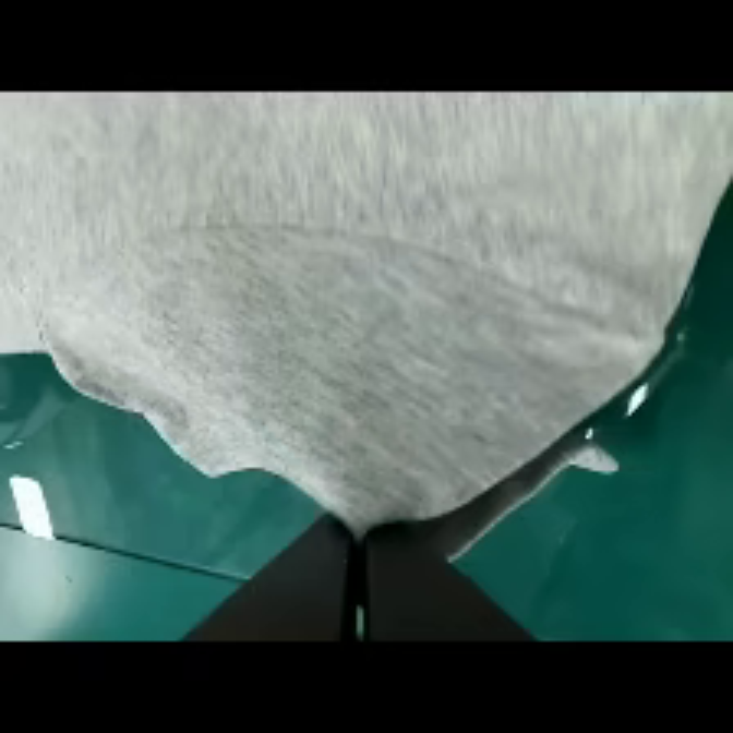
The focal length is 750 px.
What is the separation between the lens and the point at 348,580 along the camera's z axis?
0.134 m

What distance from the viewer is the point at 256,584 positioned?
12.2cm

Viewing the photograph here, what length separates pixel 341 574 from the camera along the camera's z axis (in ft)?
0.419

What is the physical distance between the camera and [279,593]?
118mm

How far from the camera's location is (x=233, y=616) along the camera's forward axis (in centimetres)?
11.1

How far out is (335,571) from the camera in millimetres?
128

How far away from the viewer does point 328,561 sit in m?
0.132
